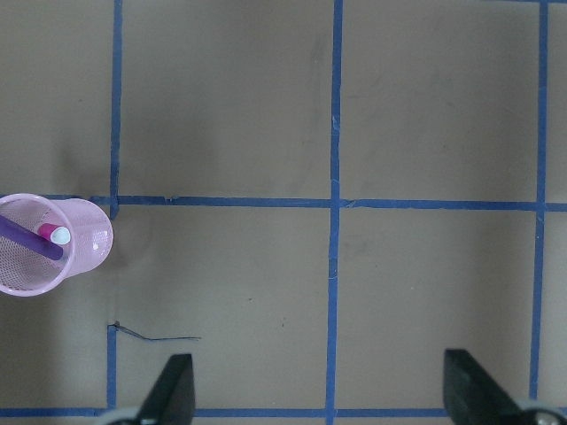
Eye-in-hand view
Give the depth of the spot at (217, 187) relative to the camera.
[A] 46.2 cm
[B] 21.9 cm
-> A
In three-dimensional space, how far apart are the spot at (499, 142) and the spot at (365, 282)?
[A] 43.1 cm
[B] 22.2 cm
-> B
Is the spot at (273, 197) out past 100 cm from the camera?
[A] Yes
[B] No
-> B
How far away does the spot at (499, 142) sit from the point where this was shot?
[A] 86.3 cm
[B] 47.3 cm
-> B
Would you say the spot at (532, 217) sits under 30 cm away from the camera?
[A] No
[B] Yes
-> A
